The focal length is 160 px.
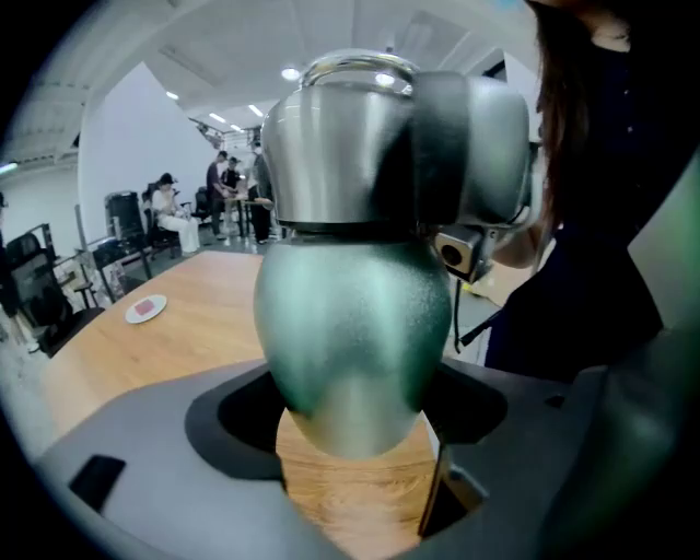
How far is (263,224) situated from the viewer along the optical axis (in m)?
2.659

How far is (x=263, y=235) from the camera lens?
2762 millimetres
